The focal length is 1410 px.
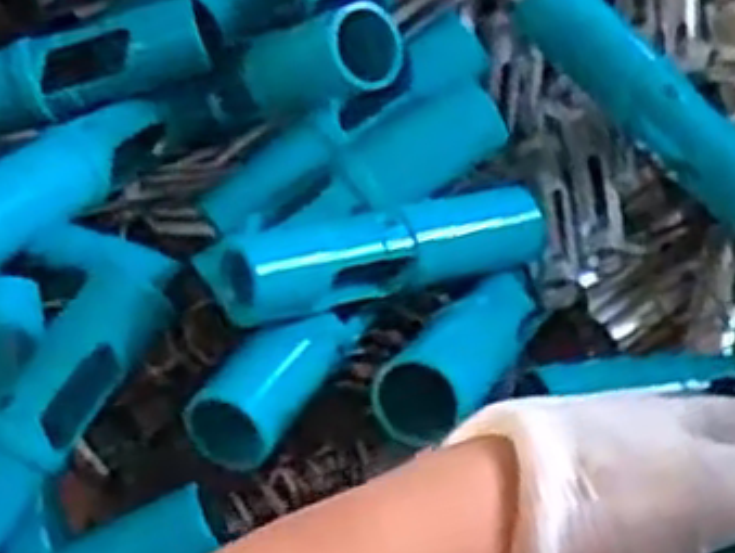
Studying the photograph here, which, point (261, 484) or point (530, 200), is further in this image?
point (530, 200)

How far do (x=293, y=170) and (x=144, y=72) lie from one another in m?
0.07

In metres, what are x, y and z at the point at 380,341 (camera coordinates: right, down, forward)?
(0.004, 0.022, 0.471)

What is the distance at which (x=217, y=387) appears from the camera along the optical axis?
0.44 m

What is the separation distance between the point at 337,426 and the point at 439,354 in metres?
0.05

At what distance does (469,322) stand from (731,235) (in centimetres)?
10.4

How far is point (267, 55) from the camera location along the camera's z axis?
19.68 inches

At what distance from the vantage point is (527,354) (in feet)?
1.62

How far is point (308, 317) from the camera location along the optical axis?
1.509 feet

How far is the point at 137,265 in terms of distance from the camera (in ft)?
1.65

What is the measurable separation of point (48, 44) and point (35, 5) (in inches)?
0.78

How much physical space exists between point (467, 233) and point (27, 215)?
158mm

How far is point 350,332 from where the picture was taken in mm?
467

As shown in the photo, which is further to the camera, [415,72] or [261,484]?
[415,72]

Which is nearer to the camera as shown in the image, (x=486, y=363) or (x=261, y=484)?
(x=261, y=484)

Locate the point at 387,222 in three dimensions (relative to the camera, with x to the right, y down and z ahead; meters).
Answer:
(0.007, -0.019, 0.489)

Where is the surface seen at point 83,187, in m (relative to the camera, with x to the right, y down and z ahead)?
(-0.102, -0.032, 0.520)

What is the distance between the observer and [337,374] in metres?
0.46

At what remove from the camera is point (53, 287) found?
1.693 feet

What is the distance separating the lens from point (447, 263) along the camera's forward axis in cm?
49.1

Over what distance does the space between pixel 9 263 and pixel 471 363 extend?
169 mm
